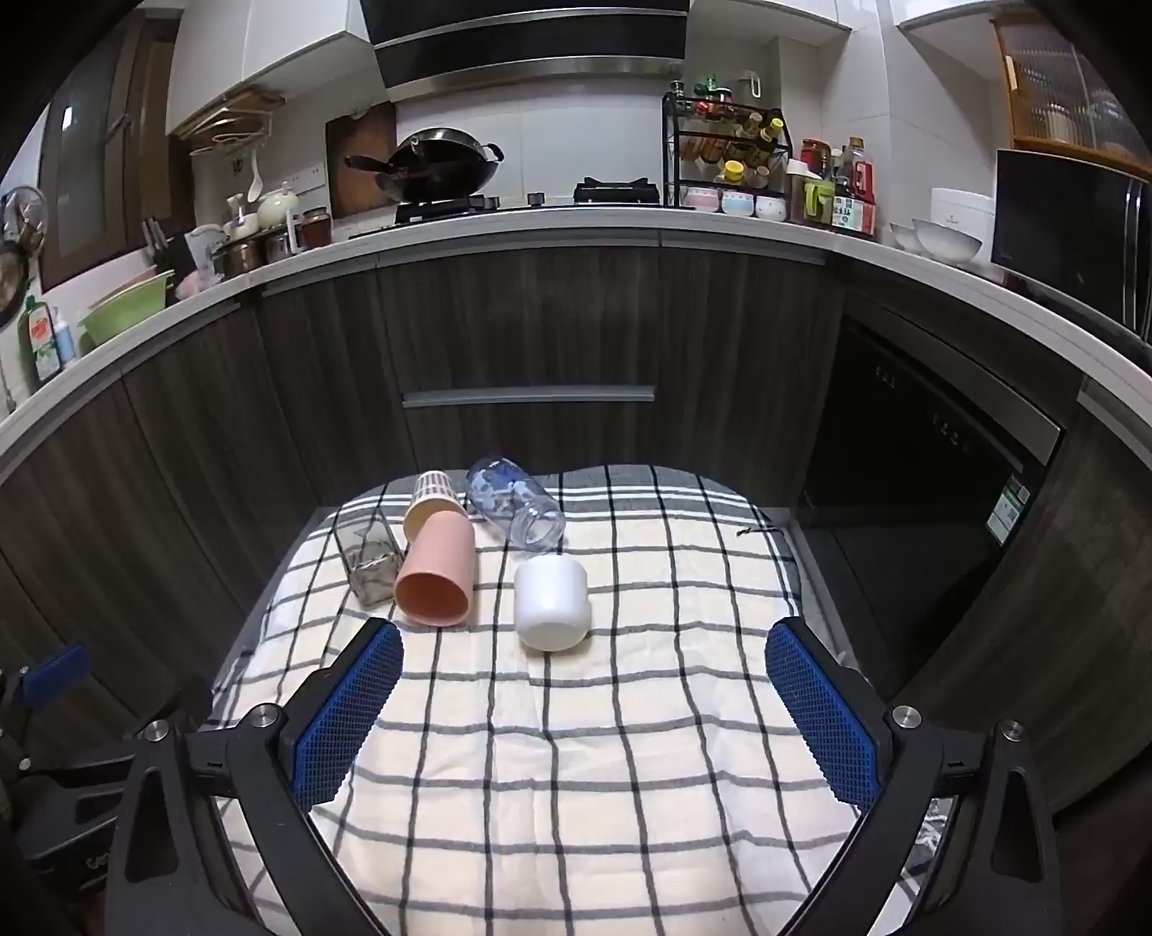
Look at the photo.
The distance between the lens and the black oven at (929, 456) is 21.2 inches.
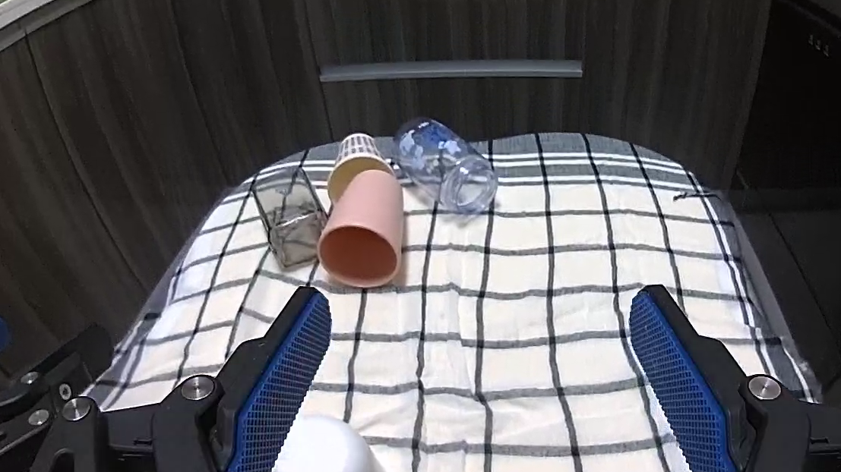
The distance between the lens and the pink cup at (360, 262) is 16.4 inches.
